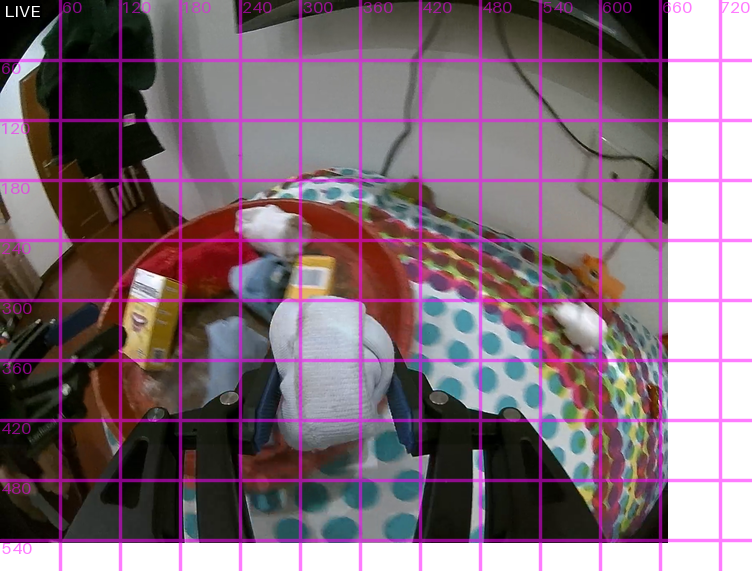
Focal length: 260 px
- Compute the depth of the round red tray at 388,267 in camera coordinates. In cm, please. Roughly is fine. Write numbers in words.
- twenty-three centimetres
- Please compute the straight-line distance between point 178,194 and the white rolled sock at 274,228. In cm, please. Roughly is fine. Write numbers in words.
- one hundred thirty-five centimetres
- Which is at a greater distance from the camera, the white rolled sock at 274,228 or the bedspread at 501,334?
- the white rolled sock
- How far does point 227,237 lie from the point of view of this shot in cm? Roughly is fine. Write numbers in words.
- twenty-seven centimetres
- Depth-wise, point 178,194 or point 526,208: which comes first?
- point 526,208
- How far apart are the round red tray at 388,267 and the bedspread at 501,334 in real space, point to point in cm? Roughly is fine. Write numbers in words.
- thirteen centimetres
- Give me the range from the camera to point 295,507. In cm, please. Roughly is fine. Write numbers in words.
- thirteen centimetres
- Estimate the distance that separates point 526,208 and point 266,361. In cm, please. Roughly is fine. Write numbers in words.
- thirty-six centimetres
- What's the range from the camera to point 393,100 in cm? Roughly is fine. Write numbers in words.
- thirty centimetres
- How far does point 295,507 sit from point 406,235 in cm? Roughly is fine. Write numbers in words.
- thirty-one centimetres
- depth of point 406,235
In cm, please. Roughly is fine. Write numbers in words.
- thirty-one centimetres
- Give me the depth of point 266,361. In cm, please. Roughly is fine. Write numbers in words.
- ten centimetres
